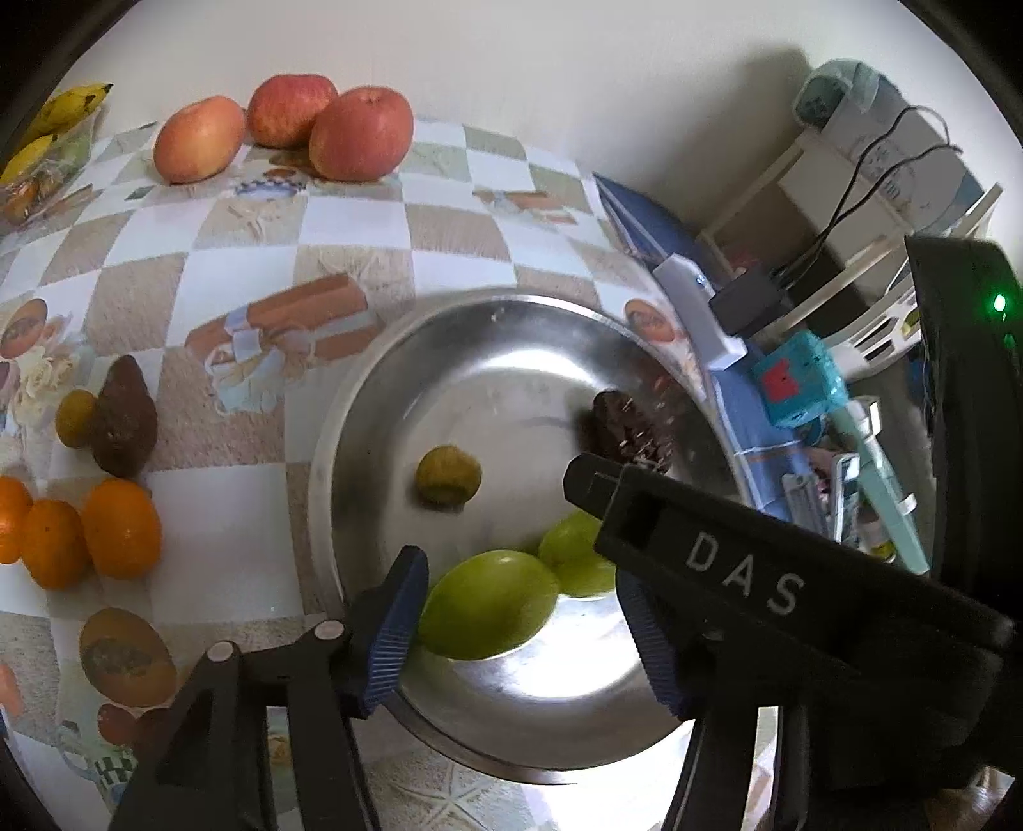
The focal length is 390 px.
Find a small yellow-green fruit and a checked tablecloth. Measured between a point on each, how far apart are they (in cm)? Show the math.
Small yellow-green fruit: at (447, 475), depth ≈ 14.9 cm
Checked tablecloth: at (223, 268), depth ≈ 14.4 cm
Offset in the image plane ≈ 16.2 cm
Depth offset = 14.9 - 14.4 = 0.5 cm
Total distance = √(offset in the image plane² + depth offset²) = √(16.2² + 0.5²) = 16.2 cm
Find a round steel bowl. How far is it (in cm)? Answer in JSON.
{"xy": [359, 409], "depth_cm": 13.4}
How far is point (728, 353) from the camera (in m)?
0.30
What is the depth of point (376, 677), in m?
0.07
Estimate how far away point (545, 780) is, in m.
0.10
